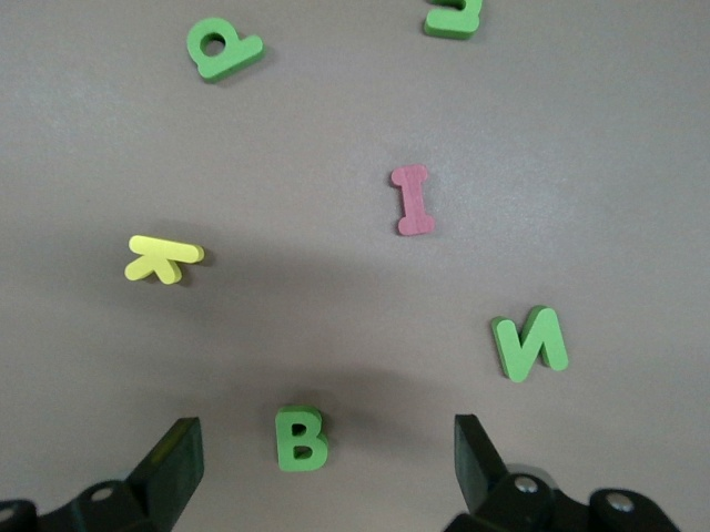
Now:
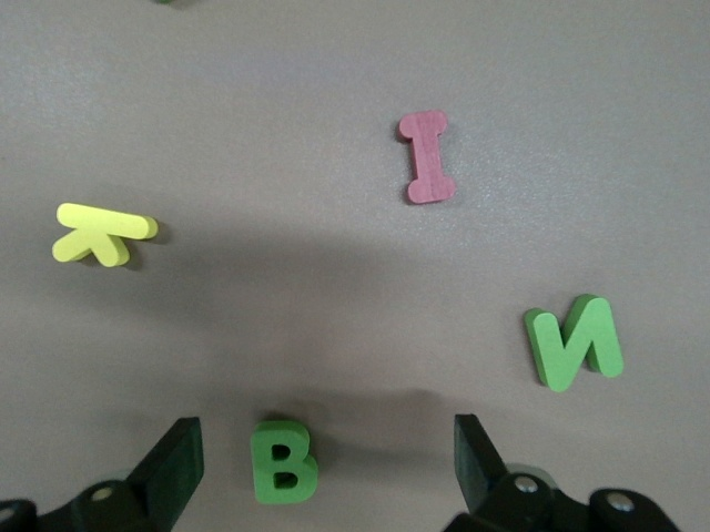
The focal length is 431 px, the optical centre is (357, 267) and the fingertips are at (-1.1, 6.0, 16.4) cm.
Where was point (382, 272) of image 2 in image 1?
[379, 288]
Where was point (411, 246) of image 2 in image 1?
[401, 268]
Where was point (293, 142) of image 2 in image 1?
[309, 187]
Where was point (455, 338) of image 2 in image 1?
[436, 340]
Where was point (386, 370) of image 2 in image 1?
[383, 365]
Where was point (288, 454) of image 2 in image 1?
[305, 432]
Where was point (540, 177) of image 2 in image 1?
[502, 214]
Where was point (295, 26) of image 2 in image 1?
[312, 99]
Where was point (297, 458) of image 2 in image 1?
[312, 434]
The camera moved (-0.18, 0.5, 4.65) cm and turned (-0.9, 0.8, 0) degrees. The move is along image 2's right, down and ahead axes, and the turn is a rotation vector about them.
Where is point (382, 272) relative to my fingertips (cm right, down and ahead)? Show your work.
Same point in image 1: (379, 288)
Lens distortion: small, but the parallax is too slight for a reliable depth
Depth by eye ≈ 16.5 cm
Right of the camera = (x - centre x) × depth / focal length = (382 - 357) × 16.5 / 431 = 1.0 cm
Down from the camera = (y - centre y) × depth / focal length = (272 - 267) × 16.5 / 431 = 0.2 cm
Offset = (right, down, depth) - fingertips = (1.0, 0.2, 16.5) - (-1.1, 6.0, 16.4) = (2.1, -5.8, 0.1) cm
Would closing now pinch that exact spot? no
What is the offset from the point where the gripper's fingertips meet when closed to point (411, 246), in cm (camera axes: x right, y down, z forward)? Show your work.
Same point in image 1: (401, 268)
Lens distortion: small
Without the rotation = (401, 268) rotated by (0.9, -0.8, 0) degrees = (395, 261)
Parallax in x = 395 - 411 = -16 px
Pixels from centre = 395 - 357 = 38 px
Depth = (focal length × move right - pixels from centre × move ahead) / parallax = (431 × (-0.18) - 38 × 4.65) / (-16) = (-77.58 - 176.7) / (-16) = -254.28 / (-16) = 15.9 cm
Right of the camera = (x - centre x) × depth / focal length = (411 - 357) × 15.9 / 431 = 2.0 cm
Down from the camera = (y - centre y) × depth / focal length = (246 - 267) × 15.9 / 431 = -0.8 cm
Offset = (right, down, depth) - fingertips = (2.0, -0.8, 15.9) - (-1.1, 6.0, 16.4) = (3.1, -6.8, -0.5) cm
Would closing now pinch that exact spot? no
